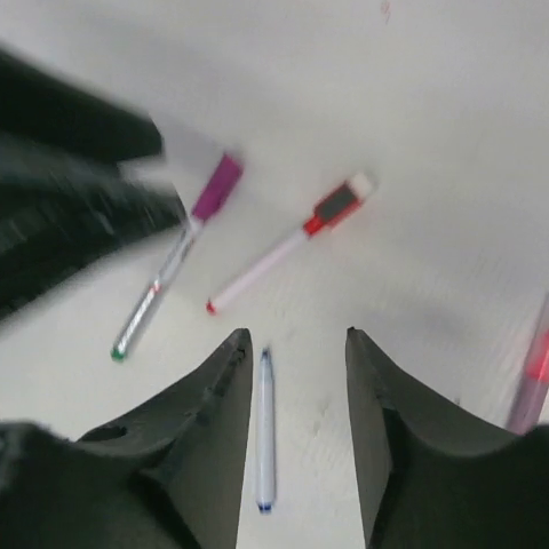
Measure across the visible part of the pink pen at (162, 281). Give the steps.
True size ≈ 14.2 cm
Endpoints: (116, 359), (236, 159)
Size in pixels = √((236 − 116)² + (359 − 159)²) = 233 px
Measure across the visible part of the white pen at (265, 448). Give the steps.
True size ≈ 9.1 cm
Endpoints: (265, 348), (265, 514)
Size in pixels = 514 − 348 = 166 px
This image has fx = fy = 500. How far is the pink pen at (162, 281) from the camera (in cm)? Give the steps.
Distance = focal length × true size / size in pixels = 500 × 14.2 / 233 = 30.5 cm
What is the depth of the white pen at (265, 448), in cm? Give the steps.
Distance = focal length × true size / size in pixels = 500 × 9.1 / 166 = 27.4 cm
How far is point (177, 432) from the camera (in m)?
0.072
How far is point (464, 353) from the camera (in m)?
0.243
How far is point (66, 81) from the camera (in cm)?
15.9
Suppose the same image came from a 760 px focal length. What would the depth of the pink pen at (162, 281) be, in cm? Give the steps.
Distance = focal length × true size / size in pixels = 760 × 14.2 / 233 = 46.3 cm
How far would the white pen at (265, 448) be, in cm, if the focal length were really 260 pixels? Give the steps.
Distance = focal length × true size / size in pixels = 260 × 9.1 / 166 = 14.3 cm
